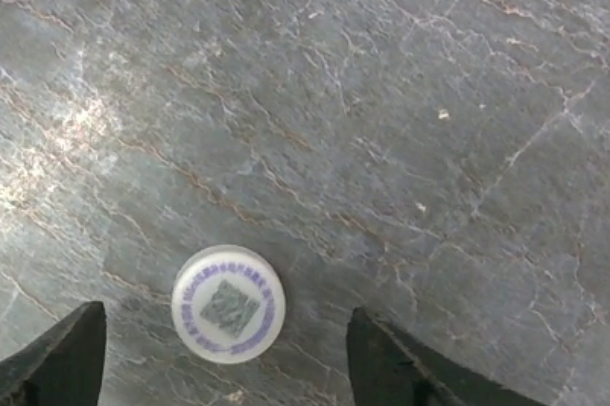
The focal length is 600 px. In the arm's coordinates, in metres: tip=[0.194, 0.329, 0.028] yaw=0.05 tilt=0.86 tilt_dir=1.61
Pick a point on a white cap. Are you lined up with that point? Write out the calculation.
White cap: at (228, 295)
Going straight down, the gripper lands at: (226, 314)
Offset right in the picture ≈ 0.001 m
Offset up in the picture ≈ 0.005 m
Picture right, in the arm's axes = (cos(yaw), sin(yaw)) = (cos(0.05), sin(0.05)) = (0.999, 0.050)
Picture up, in the arm's axes = (-sin(yaw), cos(yaw)) = (-0.050, 0.999)
Move = offset right · picture right + offset up · picture up = 0.001 · (0.999, 0.050) + 0.005 · (-0.050, 0.999) = (0.001, 0.005) m
Goal = tip + move = (0.194, 0.329) + (0.001, 0.005) = (0.195, 0.334) m
Length of the move = √(0.001² + 0.005²) = 0.005 m
Lined up (within 0.02 m)? 0.005 < 0.02, so yes
